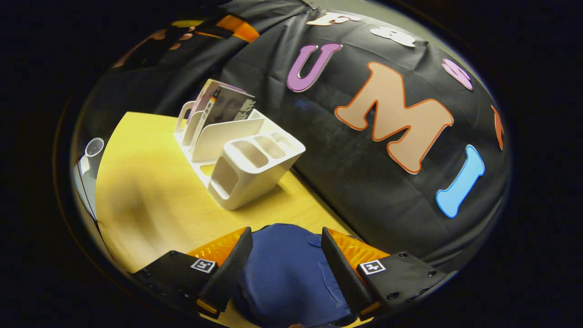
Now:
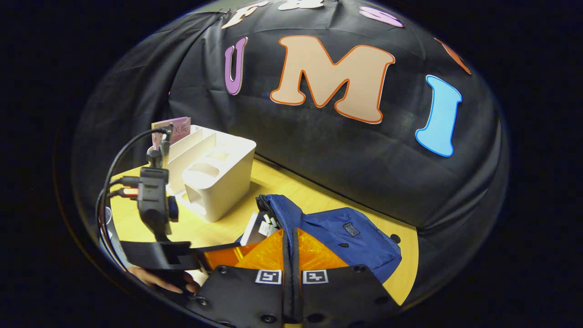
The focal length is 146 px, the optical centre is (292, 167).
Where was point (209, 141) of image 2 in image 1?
[254, 124]
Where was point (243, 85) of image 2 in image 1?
[311, 87]
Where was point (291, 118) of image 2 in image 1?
[342, 139]
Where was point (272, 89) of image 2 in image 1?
[339, 103]
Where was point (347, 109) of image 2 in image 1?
[396, 152]
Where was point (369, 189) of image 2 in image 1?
[376, 227]
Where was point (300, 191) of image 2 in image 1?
[315, 208]
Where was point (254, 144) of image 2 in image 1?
[303, 148]
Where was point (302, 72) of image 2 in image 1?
[375, 102]
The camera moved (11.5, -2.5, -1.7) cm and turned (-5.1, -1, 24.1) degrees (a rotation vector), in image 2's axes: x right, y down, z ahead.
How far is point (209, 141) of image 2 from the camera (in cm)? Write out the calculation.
Same point in image 1: (254, 124)
Lens distortion: too large to triangulate
Estimated depth ≈ 46.4 cm
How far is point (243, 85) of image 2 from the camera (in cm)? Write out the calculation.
Same point in image 1: (311, 87)
Lens distortion: too large to triangulate
Estimated depth ≈ 46.7 cm
